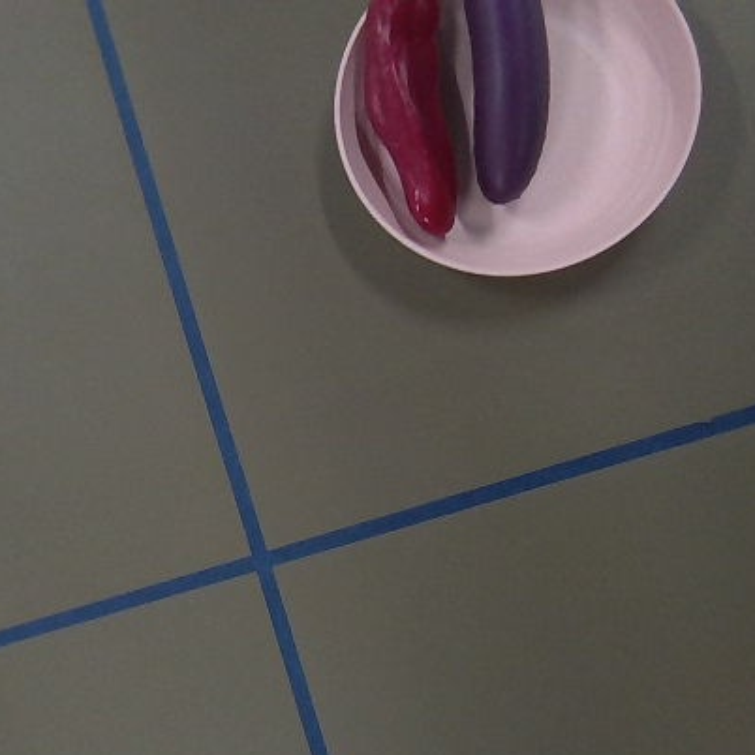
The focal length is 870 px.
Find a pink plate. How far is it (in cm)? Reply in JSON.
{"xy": [622, 55], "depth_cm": 48.9}
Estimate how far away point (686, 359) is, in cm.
49.2
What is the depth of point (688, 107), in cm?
47.0
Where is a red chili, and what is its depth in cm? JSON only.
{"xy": [402, 66], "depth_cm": 48.5}
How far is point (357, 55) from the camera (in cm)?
50.5
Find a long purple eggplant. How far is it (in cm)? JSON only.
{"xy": [509, 55], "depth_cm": 46.9}
